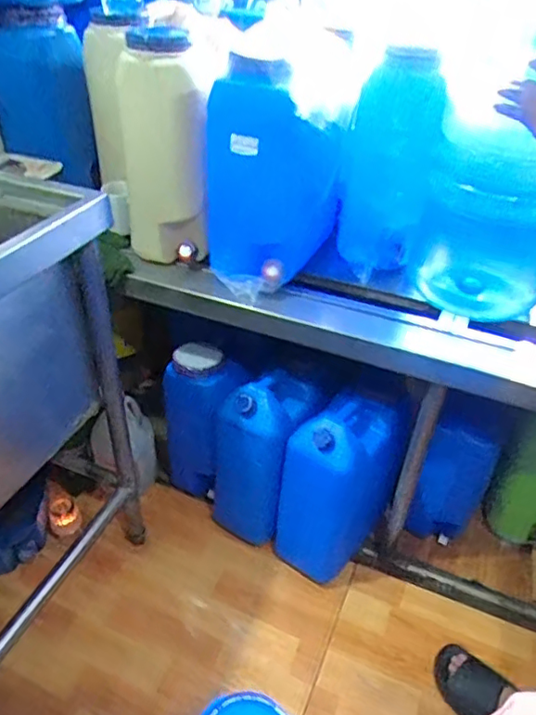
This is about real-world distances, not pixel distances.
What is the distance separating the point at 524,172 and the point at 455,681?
3.298 feet

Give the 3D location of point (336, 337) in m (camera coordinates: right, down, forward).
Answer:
(0.132, -0.039, 1.096)

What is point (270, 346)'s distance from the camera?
3.985 feet

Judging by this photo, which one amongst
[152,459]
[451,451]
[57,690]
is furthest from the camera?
[152,459]

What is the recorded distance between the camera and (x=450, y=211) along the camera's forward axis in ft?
3.35

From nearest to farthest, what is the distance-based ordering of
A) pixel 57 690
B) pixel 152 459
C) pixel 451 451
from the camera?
1. pixel 57 690
2. pixel 451 451
3. pixel 152 459

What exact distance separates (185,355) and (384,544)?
0.70m

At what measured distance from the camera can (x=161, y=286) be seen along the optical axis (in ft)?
3.87

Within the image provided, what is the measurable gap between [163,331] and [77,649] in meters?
0.87

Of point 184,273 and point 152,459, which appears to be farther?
point 152,459

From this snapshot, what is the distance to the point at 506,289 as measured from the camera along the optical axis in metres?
1.15

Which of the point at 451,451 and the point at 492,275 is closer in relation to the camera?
the point at 492,275

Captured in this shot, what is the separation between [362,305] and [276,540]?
1.965 ft

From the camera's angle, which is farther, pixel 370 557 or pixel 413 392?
pixel 370 557

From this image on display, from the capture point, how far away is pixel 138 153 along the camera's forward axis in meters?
1.11

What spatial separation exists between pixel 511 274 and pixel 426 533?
30.11 inches

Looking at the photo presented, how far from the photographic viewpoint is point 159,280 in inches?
46.77

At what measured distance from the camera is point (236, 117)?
3.054ft

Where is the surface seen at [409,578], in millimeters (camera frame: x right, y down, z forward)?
(364, 567, 1455)

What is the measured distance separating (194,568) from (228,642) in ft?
0.72

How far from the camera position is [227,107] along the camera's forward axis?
3.033 ft

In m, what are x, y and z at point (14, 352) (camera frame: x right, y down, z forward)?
(-0.382, -0.008, 0.851)

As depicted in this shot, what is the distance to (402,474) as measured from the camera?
53.02 inches
